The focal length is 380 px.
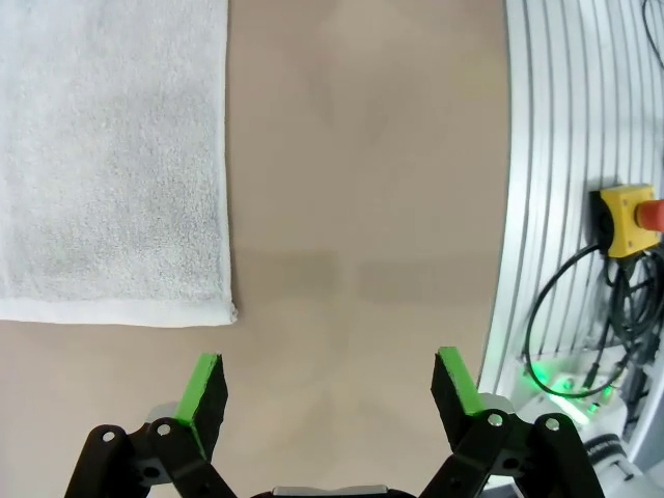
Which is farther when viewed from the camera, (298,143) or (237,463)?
(237,463)

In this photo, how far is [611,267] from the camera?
1.308ft

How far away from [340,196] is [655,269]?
1.652 ft

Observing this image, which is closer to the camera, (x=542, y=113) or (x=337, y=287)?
(x=337, y=287)

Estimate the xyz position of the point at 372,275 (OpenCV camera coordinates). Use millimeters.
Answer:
(27, 13, 236)

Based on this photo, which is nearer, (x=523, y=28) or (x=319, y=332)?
(x=319, y=332)

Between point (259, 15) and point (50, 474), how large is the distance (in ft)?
1.495

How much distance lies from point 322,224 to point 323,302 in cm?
5.0

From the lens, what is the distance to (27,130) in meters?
0.190

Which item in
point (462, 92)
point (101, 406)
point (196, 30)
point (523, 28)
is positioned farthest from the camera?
point (523, 28)

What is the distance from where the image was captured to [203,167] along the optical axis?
0.694ft

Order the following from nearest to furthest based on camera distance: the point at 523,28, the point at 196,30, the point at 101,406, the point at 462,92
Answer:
1. the point at 196,30
2. the point at 462,92
3. the point at 101,406
4. the point at 523,28

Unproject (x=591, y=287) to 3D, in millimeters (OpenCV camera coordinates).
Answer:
(345, 44, 412)

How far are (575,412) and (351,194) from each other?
0.402 meters

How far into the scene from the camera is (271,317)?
0.238 m

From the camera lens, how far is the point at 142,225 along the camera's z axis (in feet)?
0.708

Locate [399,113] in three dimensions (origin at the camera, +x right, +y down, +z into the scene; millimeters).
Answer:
(42, -85, 213)

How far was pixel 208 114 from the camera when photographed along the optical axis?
204mm

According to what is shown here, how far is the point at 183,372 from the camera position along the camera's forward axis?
243 mm

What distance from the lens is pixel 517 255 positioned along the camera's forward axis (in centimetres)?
38.9

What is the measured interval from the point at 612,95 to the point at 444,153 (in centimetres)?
34.5

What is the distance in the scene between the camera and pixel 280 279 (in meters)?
0.232

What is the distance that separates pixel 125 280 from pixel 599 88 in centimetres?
53.3
